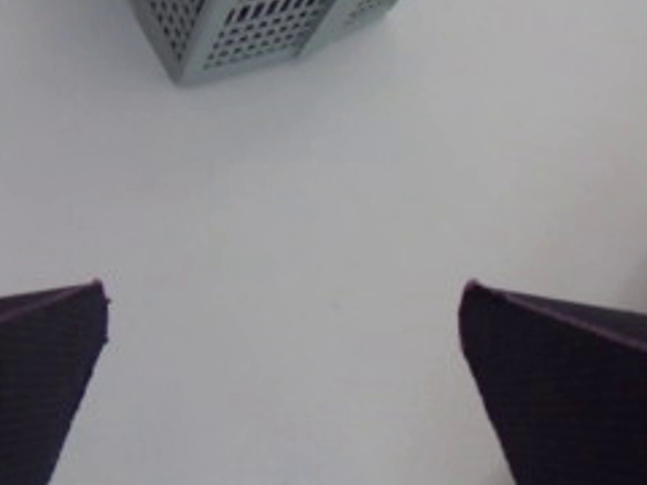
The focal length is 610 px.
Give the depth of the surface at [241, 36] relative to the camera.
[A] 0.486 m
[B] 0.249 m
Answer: [B]
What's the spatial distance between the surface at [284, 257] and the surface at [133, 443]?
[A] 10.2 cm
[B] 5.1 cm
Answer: [A]
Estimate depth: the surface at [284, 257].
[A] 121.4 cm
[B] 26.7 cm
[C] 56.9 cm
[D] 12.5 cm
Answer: [B]
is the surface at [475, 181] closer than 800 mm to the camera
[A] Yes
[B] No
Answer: [A]
